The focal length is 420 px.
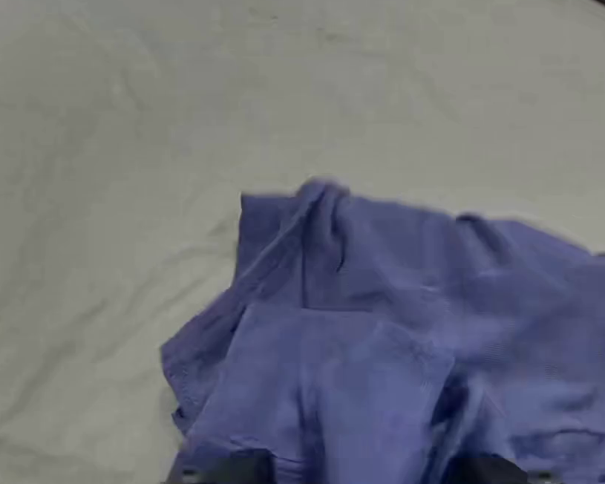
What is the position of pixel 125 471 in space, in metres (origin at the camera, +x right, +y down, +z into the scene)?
(-0.071, 0.084, 0.138)

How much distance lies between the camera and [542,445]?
0.138m

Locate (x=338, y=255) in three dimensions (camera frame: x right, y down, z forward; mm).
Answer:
(14, 5, 163)

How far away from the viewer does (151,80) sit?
263mm

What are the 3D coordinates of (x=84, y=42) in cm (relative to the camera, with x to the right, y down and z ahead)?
(-17.2, -15.3, 28.0)

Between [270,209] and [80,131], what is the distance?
0.462ft

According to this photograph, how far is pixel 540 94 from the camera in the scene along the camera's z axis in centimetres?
35.4

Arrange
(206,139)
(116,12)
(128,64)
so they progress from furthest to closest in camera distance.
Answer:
1. (116,12)
2. (128,64)
3. (206,139)

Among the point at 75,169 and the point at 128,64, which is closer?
the point at 75,169

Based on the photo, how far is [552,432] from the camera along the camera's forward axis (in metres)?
0.142

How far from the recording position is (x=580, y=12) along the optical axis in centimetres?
64.8

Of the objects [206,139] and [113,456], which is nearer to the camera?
[113,456]

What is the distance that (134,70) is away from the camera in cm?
26.8

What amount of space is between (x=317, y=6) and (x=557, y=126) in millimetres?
250

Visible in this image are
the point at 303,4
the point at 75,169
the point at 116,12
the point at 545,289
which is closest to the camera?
the point at 545,289

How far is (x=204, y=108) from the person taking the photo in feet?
0.832

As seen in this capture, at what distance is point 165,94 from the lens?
0.840 feet

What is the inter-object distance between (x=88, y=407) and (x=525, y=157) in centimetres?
31.7

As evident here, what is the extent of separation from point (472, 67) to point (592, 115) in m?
0.147

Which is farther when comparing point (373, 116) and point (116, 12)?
point (116, 12)

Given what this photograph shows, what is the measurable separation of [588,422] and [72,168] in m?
0.289

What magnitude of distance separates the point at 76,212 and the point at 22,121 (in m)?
0.092

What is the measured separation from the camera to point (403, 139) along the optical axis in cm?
26.8
